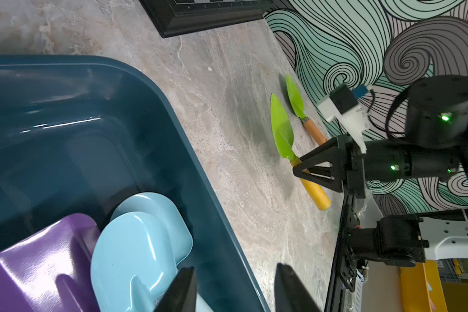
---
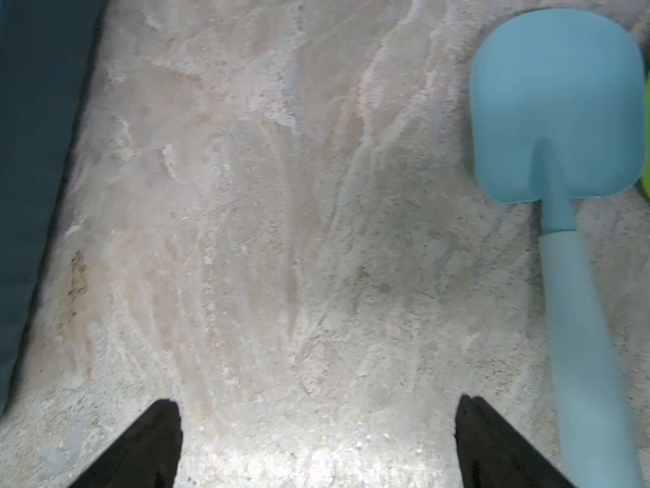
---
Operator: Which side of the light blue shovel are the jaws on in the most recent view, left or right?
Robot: Left
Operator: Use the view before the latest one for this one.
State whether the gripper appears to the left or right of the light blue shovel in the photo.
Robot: Right
